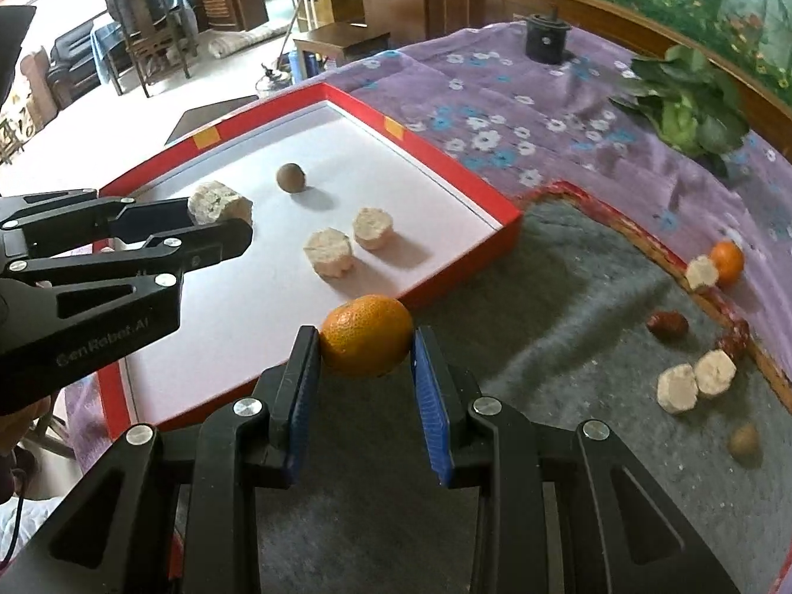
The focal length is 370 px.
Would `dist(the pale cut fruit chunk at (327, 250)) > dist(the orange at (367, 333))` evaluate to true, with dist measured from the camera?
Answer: Yes
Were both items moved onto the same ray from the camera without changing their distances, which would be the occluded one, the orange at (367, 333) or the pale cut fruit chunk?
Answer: The pale cut fruit chunk
